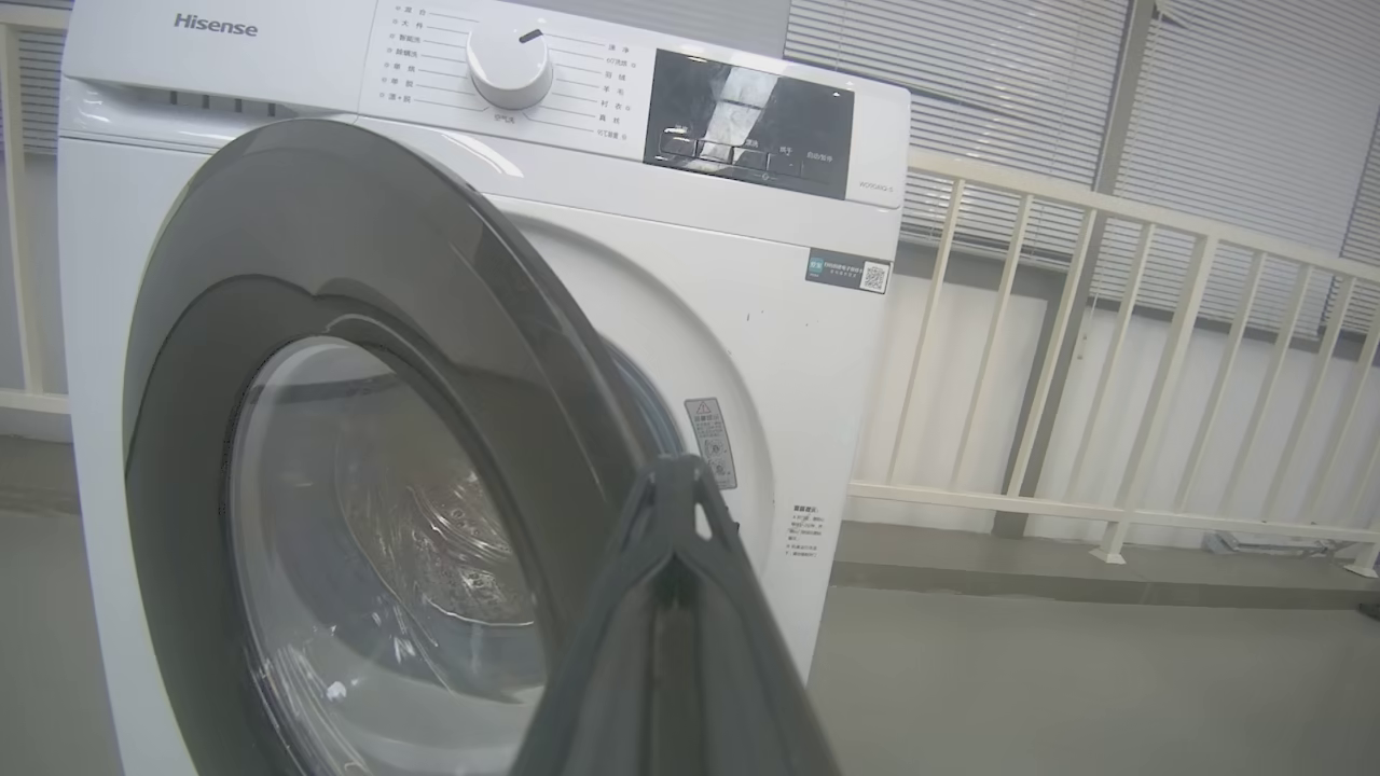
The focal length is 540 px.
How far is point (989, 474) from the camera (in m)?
1.395
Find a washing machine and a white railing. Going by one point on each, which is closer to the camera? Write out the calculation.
Washing machine: at (553, 184), depth ~ 35.4 cm
White railing: at (1037, 190), depth ~ 110.4 cm
Depths: 35.4 < 110.4
Closer to the camera: washing machine
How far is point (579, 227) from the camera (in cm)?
35.3
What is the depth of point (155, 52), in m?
0.314
